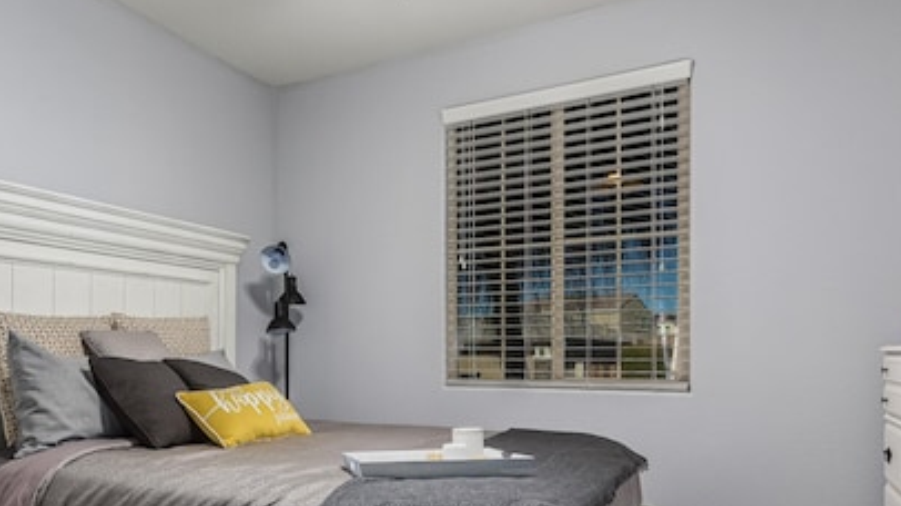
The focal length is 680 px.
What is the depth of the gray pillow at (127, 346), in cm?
265.2
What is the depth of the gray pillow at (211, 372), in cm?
263.2
